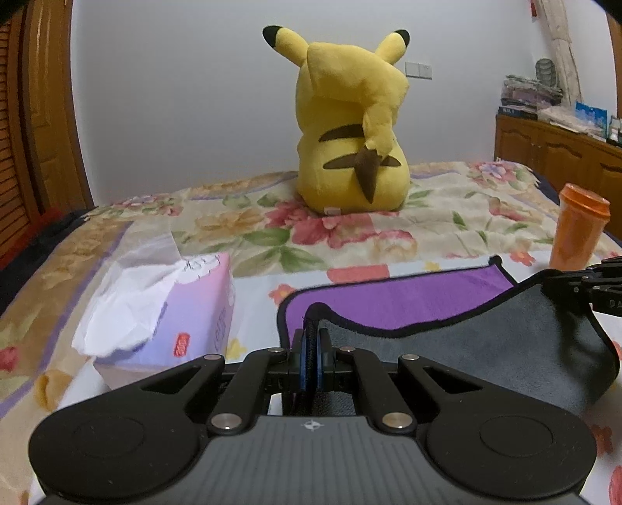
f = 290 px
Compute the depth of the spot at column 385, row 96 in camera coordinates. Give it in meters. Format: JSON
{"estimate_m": 0.432}
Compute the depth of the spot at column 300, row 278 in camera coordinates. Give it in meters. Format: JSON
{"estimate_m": 0.346}
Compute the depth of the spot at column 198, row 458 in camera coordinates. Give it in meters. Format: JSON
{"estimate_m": 0.045}
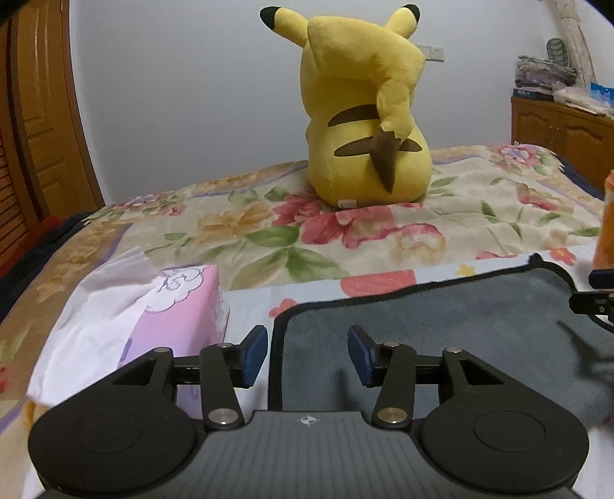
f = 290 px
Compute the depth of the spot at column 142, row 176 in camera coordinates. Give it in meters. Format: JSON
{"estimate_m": 1.378}
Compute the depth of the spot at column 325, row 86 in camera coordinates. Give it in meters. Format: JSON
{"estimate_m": 0.419}
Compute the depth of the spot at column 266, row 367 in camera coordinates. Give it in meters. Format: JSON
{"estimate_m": 0.205}
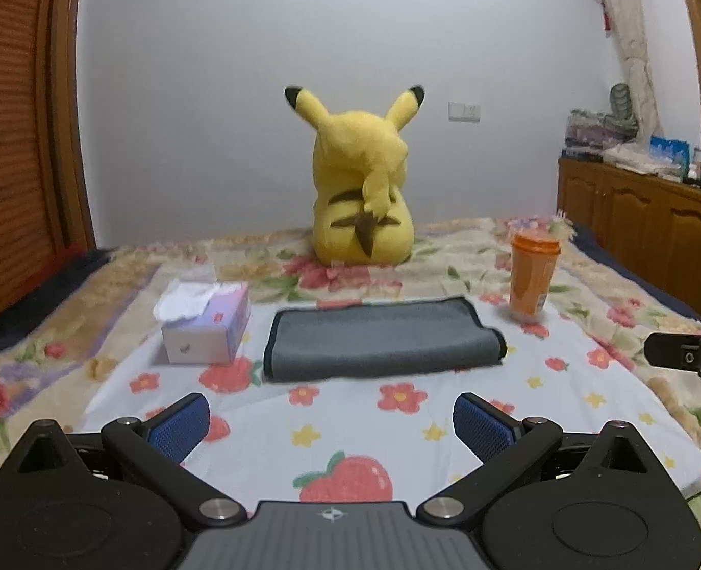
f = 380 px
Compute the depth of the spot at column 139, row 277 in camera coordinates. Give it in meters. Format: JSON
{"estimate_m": 0.782}
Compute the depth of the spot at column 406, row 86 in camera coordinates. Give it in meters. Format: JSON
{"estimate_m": 1.665}
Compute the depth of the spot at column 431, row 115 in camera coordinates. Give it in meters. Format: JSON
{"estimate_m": 1.728}
